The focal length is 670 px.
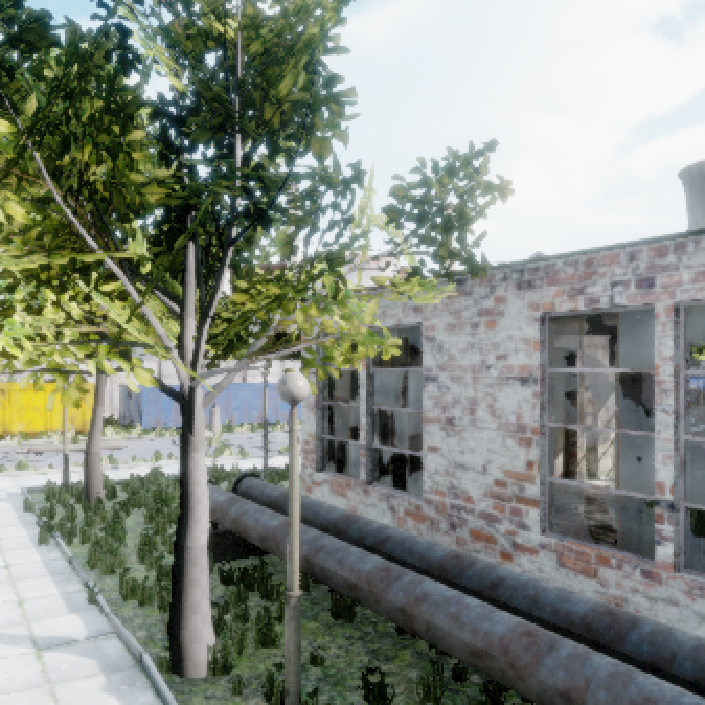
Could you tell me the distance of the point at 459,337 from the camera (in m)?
11.2

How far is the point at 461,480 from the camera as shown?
1116 centimetres

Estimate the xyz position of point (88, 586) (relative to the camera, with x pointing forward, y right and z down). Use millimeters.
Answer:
(10121, -4179, 3710)

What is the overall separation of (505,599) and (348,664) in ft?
6.93

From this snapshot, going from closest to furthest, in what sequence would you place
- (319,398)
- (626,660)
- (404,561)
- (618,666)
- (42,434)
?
(618,666), (626,660), (404,561), (319,398), (42,434)

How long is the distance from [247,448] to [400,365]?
12.6m

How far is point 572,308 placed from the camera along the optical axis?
9406mm

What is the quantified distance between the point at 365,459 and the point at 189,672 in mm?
6588

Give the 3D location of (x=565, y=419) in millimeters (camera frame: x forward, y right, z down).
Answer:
(20648, 6239, 2032)

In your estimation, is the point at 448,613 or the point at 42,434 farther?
the point at 42,434

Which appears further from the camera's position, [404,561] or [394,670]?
[404,561]

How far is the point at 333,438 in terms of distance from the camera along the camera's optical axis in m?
14.7

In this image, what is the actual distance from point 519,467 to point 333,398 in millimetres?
6451

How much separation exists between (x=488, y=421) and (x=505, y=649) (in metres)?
5.13

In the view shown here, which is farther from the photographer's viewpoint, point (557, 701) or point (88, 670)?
point (88, 670)

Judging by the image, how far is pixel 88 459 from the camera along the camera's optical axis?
15839mm

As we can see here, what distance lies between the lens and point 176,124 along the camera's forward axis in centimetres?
602

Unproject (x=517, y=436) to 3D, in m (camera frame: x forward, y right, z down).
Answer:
(10.17, 2.39, 1.25)

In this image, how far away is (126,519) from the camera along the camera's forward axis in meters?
14.8

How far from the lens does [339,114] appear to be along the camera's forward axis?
5770mm

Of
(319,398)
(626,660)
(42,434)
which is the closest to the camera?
(626,660)

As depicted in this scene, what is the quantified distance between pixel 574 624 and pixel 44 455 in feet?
75.5

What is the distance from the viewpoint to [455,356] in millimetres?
11313
